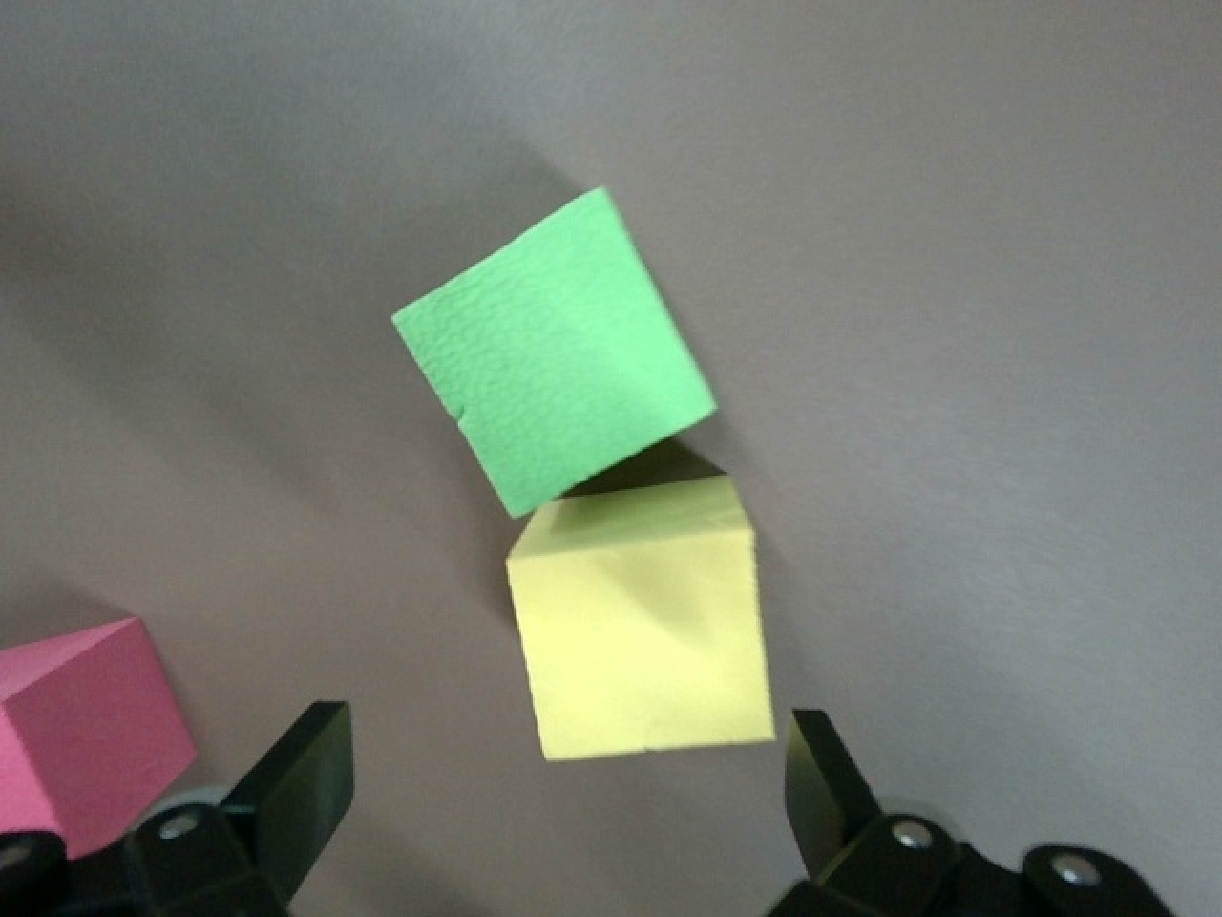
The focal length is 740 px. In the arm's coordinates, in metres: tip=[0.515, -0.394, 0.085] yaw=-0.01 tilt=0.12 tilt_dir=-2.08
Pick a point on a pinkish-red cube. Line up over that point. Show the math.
Pinkish-red cube: at (77, 725)
Going straight down, the gripper lands at: (584, 679)
Error right in the image ≈ -0.167 m
Error up in the image ≈ -0.031 m
Image right, in the arm's axes = (cos(yaw), sin(yaw)) = (cos(-0.01), sin(-0.01)) = (1.000, -0.010)
Image up, in the arm's axes = (-sin(yaw), cos(yaw)) = (0.010, 1.000)
Move = error right × image right + error up × image up = -0.167 × (1.000, -0.010) + (-0.031) × (0.010, 1.000) = (-0.167, -0.029) m
New position = tip + move = (0.515, -0.394) + (-0.167, -0.029) = (0.348, -0.423) m
Distance to move = √((-0.167)² + (-0.029)²) = 0.169 m
Already lined up (within 0.02 m)? 0.169 ≥ 0.02, so no
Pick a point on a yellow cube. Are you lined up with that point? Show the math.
Yellow cube: at (642, 616)
Going straight down, the gripper lands at: (584, 679)
Error right in the image ≈ 0.015 m
Error up in the image ≈ 0.018 m
Image right, in the arm's axes = (cos(yaw), sin(yaw)) = (cos(-0.01), sin(-0.01)) = (1.000, -0.010)
Image up, in the arm's axes = (-sin(yaw), cos(yaw)) = (0.010, 1.000)
Move = error right × image right + error up × image up = 0.015 × (1.000, -0.010) + 0.018 × (0.010, 1.000) = (0.015, 0.018) m
New position = tip + move = (0.515, -0.394) + (0.015, 0.018) = (0.530, -0.376) m
Distance to move = √(0.015² + 0.018²) = 0.023 m
Lined up (within 0.02 m)? 0.023 ≥ 0.02, so no
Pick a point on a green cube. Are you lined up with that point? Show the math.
Green cube: at (554, 350)
Going straight down, the gripper lands at: (584, 679)
Error right in the image ≈ -0.006 m
Error up in the image ≈ 0.086 m
Image right, in the arm's axes = (cos(yaw), sin(yaw)) = (cos(-0.01), sin(-0.01)) = (1.000, -0.010)
Image up, in the arm's axes = (-sin(yaw), cos(yaw)) = (0.010, 1.000)
Move = error right × image right + error up × image up = -0.006 × (1.000, -0.010) + 0.086 × (0.010, 1.000) = (-0.005, 0.086) m
New position = tip + move = (0.515, -0.394) + (-0.005, 0.086) = (0.510, -0.308) m
Distance to move = √((-0.005)² + 0.086²) = 0.086 m
Lined up (within 0.02 m)? 0.086 ≥ 0.02, so no
